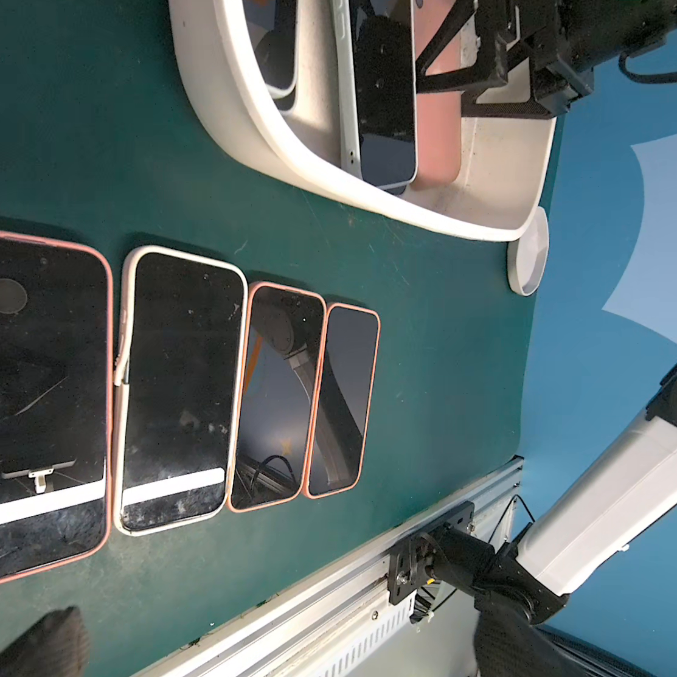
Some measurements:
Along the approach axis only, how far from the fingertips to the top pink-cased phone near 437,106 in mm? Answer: roughly 362 millimetres
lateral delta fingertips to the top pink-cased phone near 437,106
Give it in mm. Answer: right 138 millimetres
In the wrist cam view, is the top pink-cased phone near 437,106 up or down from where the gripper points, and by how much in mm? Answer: up 124 millimetres
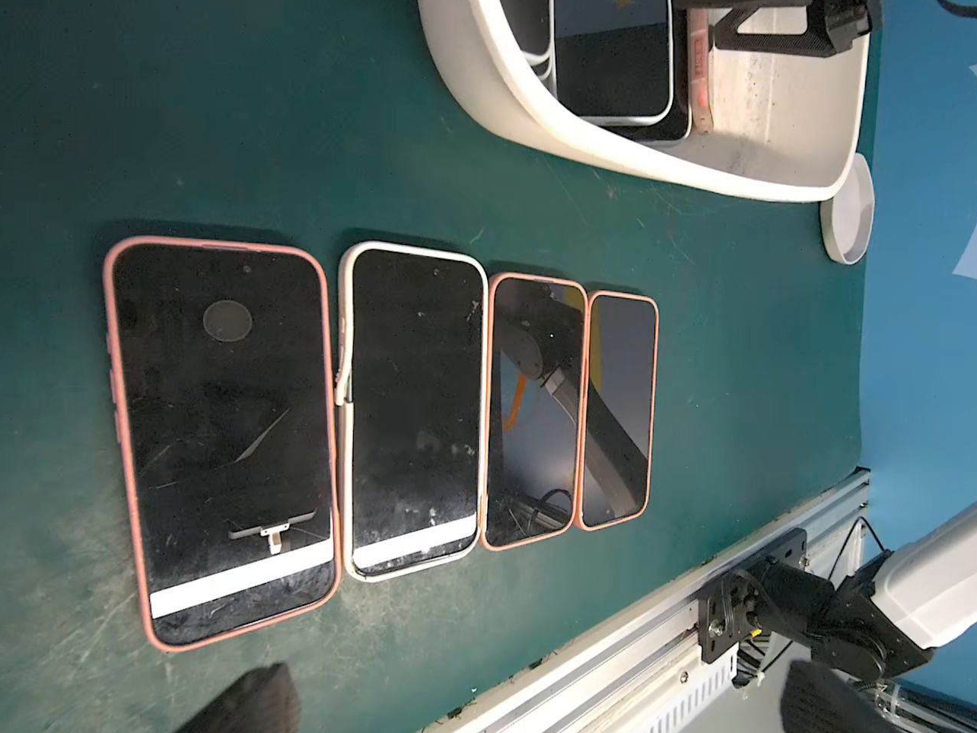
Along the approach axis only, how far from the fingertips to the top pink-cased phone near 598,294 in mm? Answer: roughly 257 millimetres
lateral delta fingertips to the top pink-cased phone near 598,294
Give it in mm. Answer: right 37 millimetres
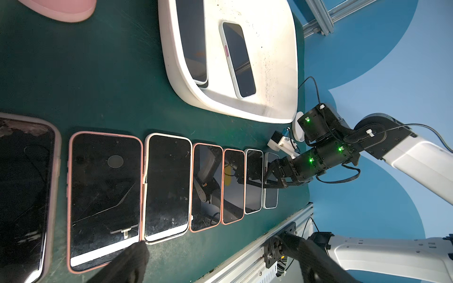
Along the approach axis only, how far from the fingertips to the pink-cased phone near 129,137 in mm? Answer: roughly 133 millimetres
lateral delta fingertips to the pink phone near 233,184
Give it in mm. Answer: right 22 millimetres
